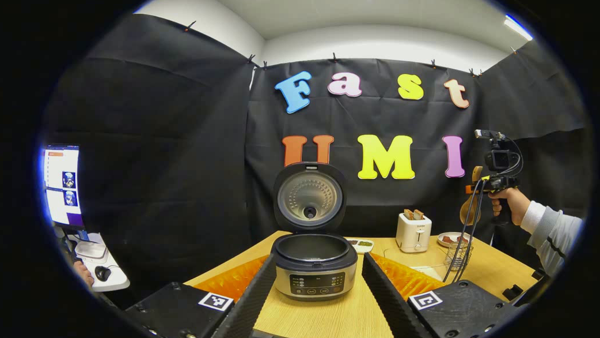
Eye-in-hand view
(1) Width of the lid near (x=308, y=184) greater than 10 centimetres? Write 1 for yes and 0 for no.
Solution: 1
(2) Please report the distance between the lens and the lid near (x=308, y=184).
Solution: 52.9 centimetres
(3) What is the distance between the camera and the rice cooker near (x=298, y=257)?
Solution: 39.6 centimetres
